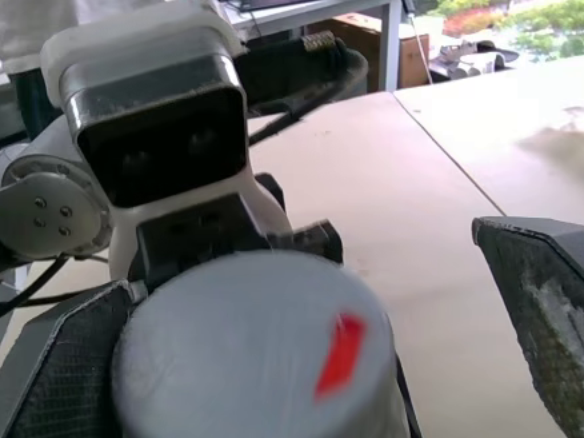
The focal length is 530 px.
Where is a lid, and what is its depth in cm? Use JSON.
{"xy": [256, 377], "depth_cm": 8.2}
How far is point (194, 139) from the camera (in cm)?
12.8
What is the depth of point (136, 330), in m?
0.092
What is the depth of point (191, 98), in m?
0.117
